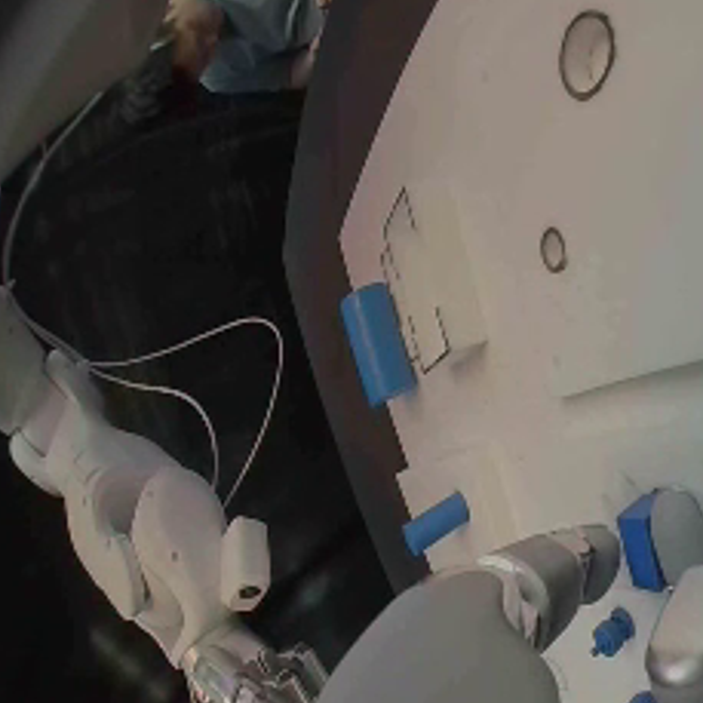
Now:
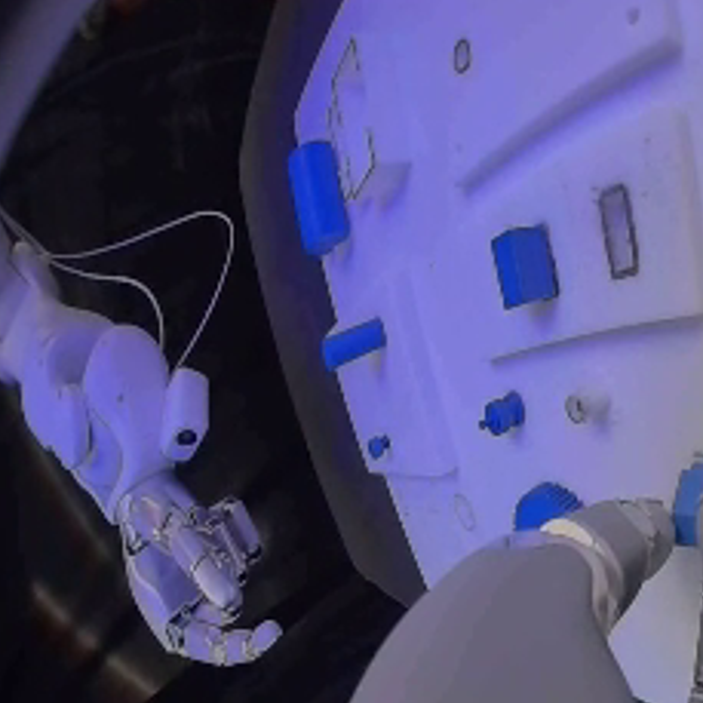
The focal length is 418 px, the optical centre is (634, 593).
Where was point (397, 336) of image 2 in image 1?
[483, 515]
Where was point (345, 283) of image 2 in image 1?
[414, 429]
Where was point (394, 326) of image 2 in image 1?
[479, 506]
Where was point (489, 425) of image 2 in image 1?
[601, 650]
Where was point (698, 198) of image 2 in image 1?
out of view
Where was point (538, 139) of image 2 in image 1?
[662, 379]
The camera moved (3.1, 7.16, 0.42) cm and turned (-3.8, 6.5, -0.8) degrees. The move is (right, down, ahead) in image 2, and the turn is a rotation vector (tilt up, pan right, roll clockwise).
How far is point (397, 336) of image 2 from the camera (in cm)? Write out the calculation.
Same point in image 1: (483, 515)
Lens distortion: too large to triangulate
Depth by eye ~ 20.3 cm
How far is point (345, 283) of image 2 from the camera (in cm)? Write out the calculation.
Same point in image 1: (414, 429)
Lens distortion: too large to triangulate
Depth by eye ~ 23.3 cm
